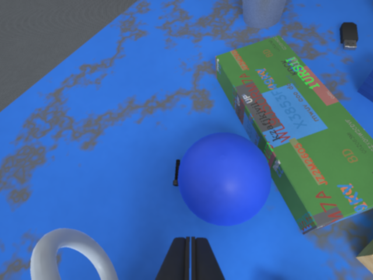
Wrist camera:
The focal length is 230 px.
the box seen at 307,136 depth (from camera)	17.6 centimetres
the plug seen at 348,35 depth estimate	26.0 centimetres
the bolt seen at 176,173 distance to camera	20.7 centimetres
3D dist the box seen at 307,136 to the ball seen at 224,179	8.6 centimetres
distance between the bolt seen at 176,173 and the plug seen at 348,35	25.2 centimetres
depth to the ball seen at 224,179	13.6 centimetres
